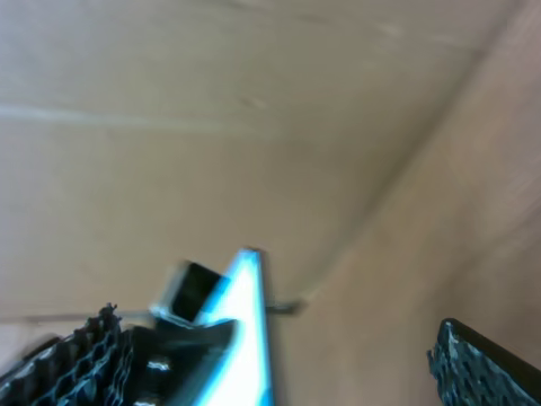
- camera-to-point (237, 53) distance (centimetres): 33.9
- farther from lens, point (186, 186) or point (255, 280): point (186, 186)
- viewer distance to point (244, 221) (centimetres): 57.7
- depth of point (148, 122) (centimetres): 39.1
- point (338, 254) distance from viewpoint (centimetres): 68.3
